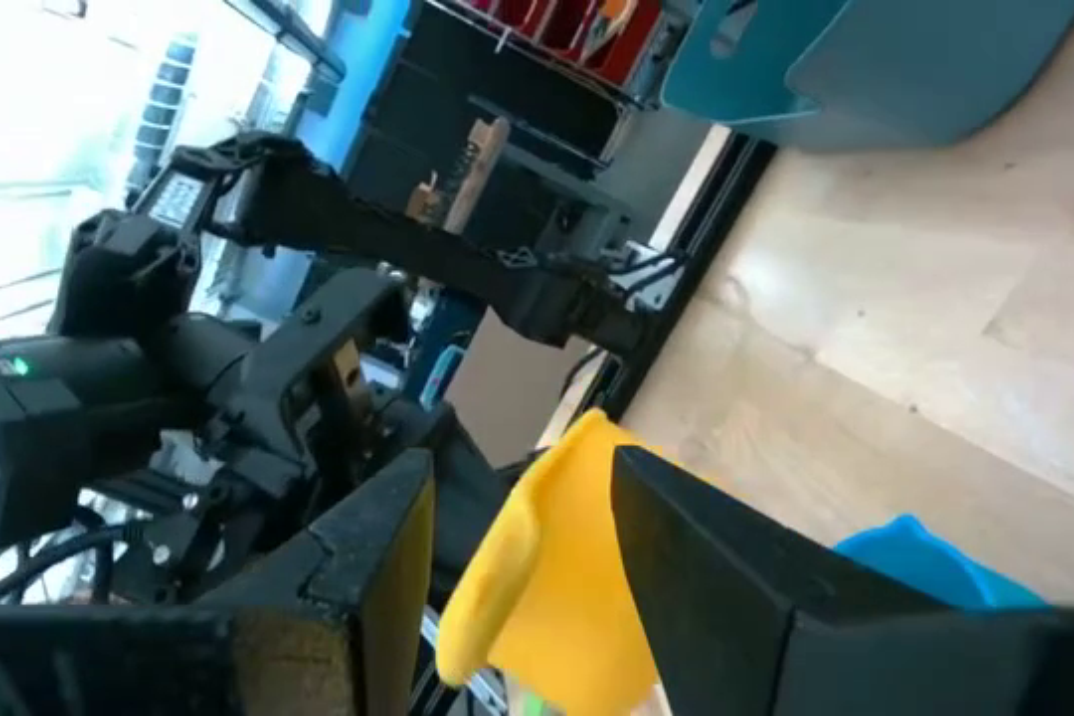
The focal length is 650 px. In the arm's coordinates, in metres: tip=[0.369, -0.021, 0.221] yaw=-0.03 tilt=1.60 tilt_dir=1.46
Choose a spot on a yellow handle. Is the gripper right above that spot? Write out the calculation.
Yellow handle: pixel (502, 565)
Where the gripper would land: right of the image
Offset right in the image: about -0.035 m
Offset up in the image: about 0.030 m
Image right, in the arm's axes = (cos(yaw), sin(yaw)) = (cos(-0.03), sin(-0.03)) = (1.000, -0.030)
Image up, in the arm's axes = (-sin(yaw), cos(yaw)) = (0.030, 1.000)
Move = offset right * image right + offset up * image up = -0.035 * (1.000, -0.030) + 0.030 * (0.030, 1.000) = (-0.034, 0.031) m
New position = tip + move = (0.369, -0.021) + (-0.034, 0.031) = (0.335, 0.010) m
Distance to move = sqrt((-0.034)^2 + 0.031^2) = 0.046 m
Lined up (within 0.02 m)? 0.046 >= 0.02, so no
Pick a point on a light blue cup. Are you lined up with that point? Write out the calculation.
Light blue cup: pixel (895, 547)
Where the gripper would land: right of the image
Offset right in the image: about -0.012 m
Offset up in the image: about 0.113 m
Image right, in the arm's axes = (cos(yaw), sin(yaw)) = (cos(-0.03), sin(-0.03)) = (1.000, -0.030)
Image up, in the arm's axes = (-sin(yaw), cos(yaw)) = (0.030, 1.000)
Move = offset right * image right + offset up * image up = -0.012 * (1.000, -0.030) + 0.113 * (0.030, 1.000) = (-0.009, 0.113) m
New position = tip + move = (0.369, -0.021) + (-0.009, 0.113) = (0.360, 0.092) m
Distance to move = sqrt((-0.009)^2 + 0.113^2) = 0.113 m
Lined up (within 0.02 m)? 0.113 >= 0.02, so no
